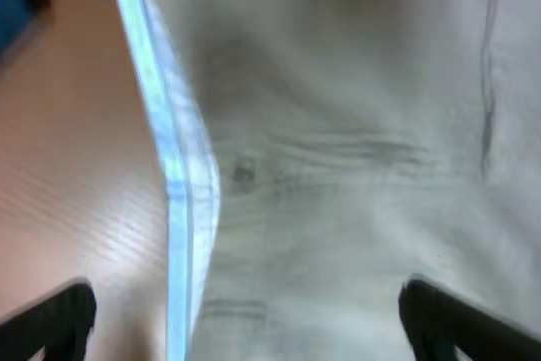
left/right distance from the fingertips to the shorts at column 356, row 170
right by 0.085 meters
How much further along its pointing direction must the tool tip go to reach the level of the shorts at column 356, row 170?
roughly 0.162 meters
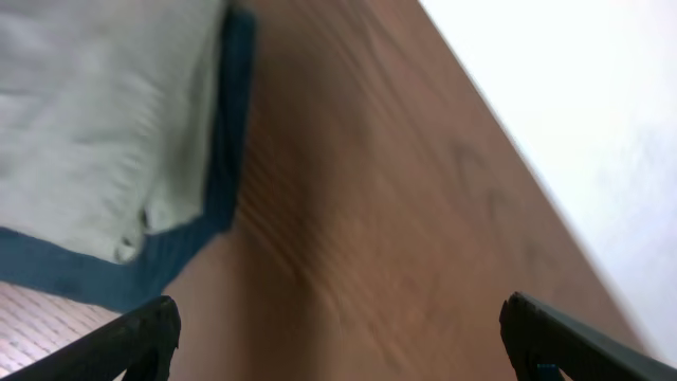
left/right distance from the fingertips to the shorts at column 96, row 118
left by 0.137 meters
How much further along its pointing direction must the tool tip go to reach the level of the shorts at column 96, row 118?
roughly 0.119 meters
